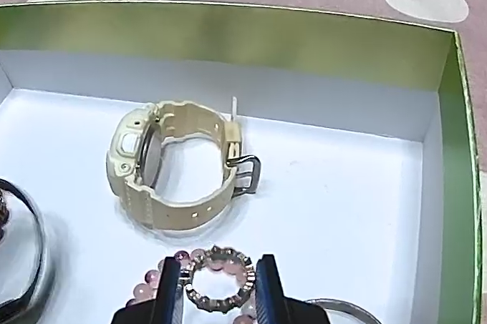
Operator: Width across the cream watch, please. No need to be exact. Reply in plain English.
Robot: It's about 6 centimetres across.
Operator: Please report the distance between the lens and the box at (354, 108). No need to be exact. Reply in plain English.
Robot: Estimated at 21 centimetres.
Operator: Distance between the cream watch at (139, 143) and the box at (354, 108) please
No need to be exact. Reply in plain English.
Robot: Roughly 11 centimetres in a straight line.
